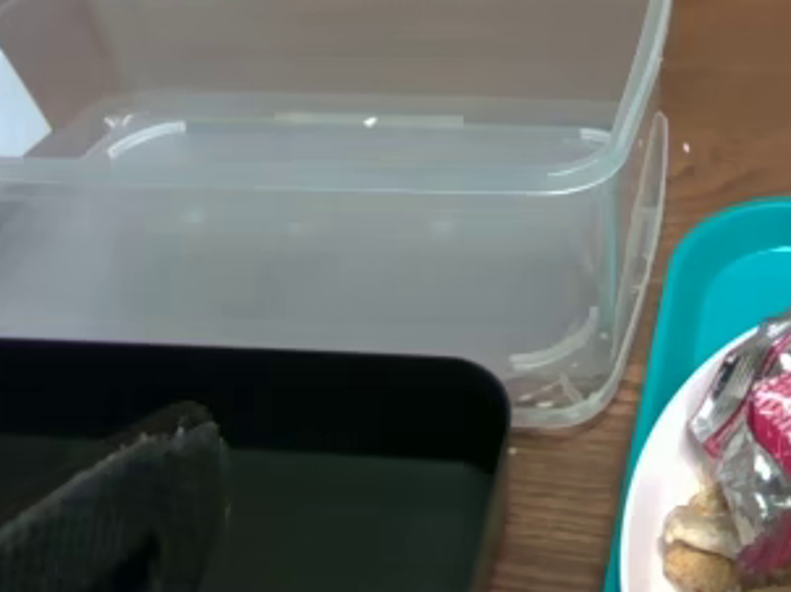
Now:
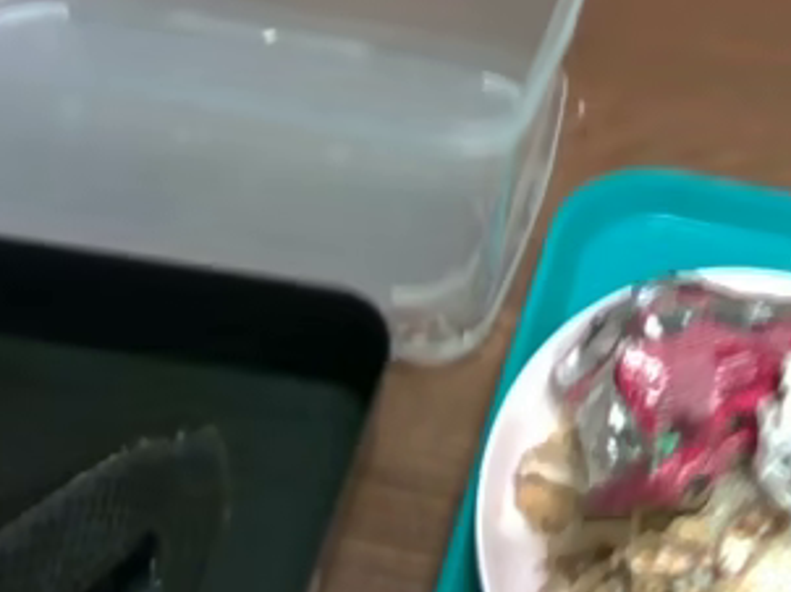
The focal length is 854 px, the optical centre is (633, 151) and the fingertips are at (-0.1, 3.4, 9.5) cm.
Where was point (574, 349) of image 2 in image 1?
[707, 398]
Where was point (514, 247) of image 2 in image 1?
[631, 299]
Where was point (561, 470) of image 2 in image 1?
[710, 534]
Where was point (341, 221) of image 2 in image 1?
[448, 290]
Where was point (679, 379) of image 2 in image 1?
out of view
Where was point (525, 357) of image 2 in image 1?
[655, 413]
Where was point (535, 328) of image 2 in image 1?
[663, 381]
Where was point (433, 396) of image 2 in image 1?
[564, 467]
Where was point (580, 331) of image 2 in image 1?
[710, 378]
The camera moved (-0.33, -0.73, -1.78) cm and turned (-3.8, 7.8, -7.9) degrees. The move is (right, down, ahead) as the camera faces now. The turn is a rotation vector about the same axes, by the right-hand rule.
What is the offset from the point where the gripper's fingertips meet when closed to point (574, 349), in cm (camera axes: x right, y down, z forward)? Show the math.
In image 1: (707, 398)
Lens distortion: small, but the shift is too small to rely on once the turn is undone
Depth by eye ≈ 29.0 cm
Right of the camera = (x − centre x) × depth / focal length = (574 − 633) × 29.0 / 854 = -2.0 cm
Down from the camera = (y − centre y) × depth / focal length = (349 − 151) × 29.0 / 854 = 6.7 cm
Offset = (right, down, depth) − fingertips = (-2.0, 6.7, 29.0) − (-0.1, 3.4, 9.5) = (-1.9, 3.3, 19.5) cm
Would the fingertips close on that exact spot? no
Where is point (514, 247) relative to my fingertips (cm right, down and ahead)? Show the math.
In image 1: (631, 299)
Lens distortion: small
With the camera's turn undone = (631, 299) rotated by (3.8, -7.8, 7.9) degrees = (498, 233)
Disparity in x = 498 − 514 = -16 px
Pixels from centre = 498 − 633 = -135 px
Depth = (focal length × move right − pixels from centre × move ahead) / disparity = (854 × (-0.33) − (-135) × (-1.78)) / (-16) = (-281.82 − 240.3) / (-16) = -522.12 / (-16) = 32.6 cm
Right of the camera = (x − centre x) × depth / focal length = (514 − 633) × 32.6 / 854 = -4.5 cm
Down from the camera = (y − centre y) × depth / focal length = (247 − 151) × 32.6 / 854 = 3.7 cm
Offset = (right, down, depth) − fingertips = (-4.5, 3.7, 32.6) − (-0.1, 3.4, 9.5) = (-4.4, 0.3, 23.1) cm
Would the fingertips close on that exact spot? no
